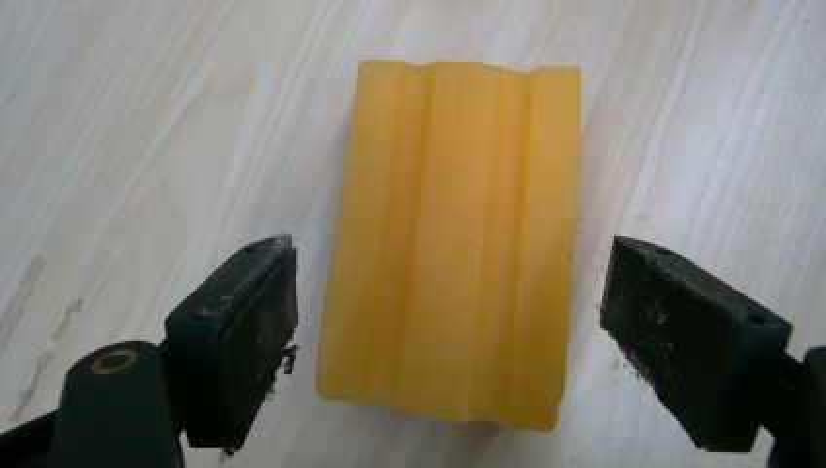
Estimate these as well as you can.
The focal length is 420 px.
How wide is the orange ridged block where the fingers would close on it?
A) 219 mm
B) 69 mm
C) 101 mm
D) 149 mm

B

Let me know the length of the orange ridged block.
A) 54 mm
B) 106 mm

B

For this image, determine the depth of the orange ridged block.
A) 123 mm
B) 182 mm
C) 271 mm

A

